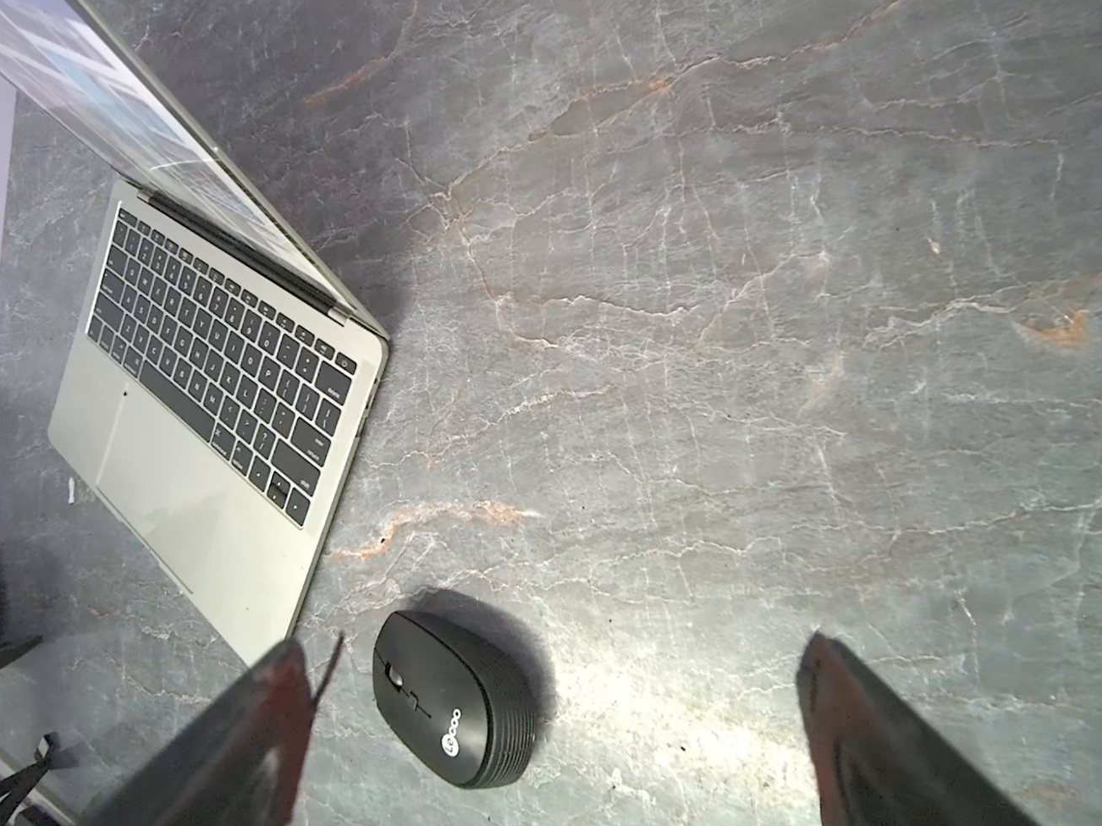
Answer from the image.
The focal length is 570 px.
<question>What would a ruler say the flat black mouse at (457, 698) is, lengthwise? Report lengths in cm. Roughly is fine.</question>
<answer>Best guess, 9 cm.</answer>
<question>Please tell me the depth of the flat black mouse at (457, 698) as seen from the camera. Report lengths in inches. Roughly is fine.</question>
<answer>10 in or so.</answer>
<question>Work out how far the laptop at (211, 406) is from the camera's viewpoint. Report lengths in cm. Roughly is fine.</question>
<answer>It's about 39 cm away.</answer>
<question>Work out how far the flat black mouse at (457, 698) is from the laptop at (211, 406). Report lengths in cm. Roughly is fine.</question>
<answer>It comes to 25 cm.</answer>
